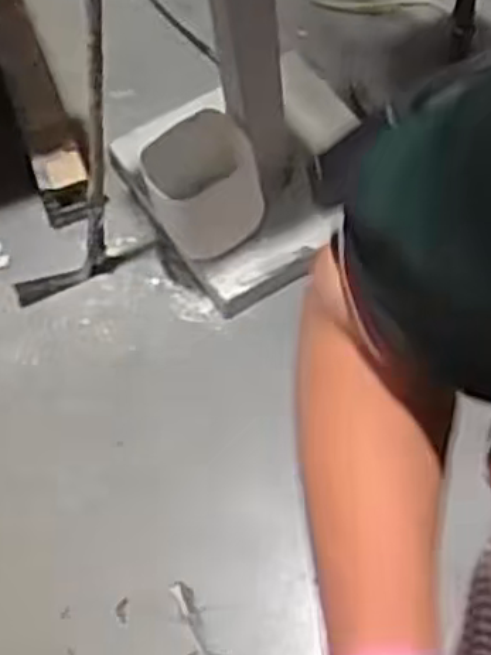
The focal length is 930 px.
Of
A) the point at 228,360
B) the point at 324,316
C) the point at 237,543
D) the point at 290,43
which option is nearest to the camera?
the point at 324,316

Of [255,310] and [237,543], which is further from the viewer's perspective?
[255,310]

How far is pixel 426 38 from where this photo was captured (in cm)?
189.4

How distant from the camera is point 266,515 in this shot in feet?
4.791

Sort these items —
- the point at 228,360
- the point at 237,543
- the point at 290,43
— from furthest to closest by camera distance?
the point at 290,43
the point at 228,360
the point at 237,543

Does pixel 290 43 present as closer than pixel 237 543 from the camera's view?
No

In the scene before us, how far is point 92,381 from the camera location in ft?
5.163

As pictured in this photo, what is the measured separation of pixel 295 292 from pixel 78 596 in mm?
611

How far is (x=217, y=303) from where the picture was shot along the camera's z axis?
1608mm

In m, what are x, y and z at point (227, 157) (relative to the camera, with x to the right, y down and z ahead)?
(-0.029, -0.278, 1.537)

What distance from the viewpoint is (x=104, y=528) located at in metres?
1.454

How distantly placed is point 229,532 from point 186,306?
407 mm

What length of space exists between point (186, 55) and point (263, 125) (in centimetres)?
61.3

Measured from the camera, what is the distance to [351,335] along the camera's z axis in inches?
15.92

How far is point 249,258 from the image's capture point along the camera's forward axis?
161.0 cm

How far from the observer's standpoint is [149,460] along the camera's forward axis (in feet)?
4.980

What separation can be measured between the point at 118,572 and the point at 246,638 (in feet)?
0.724

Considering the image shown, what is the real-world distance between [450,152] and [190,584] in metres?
1.180

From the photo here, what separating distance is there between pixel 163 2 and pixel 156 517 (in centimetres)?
129.6

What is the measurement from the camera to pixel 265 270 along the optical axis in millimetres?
1605

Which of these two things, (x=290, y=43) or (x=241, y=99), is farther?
(x=290, y=43)

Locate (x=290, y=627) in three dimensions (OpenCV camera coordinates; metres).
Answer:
(0.068, 0.447, 1.366)

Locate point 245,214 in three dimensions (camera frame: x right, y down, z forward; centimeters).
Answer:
(0.1, -19.3, 158.9)
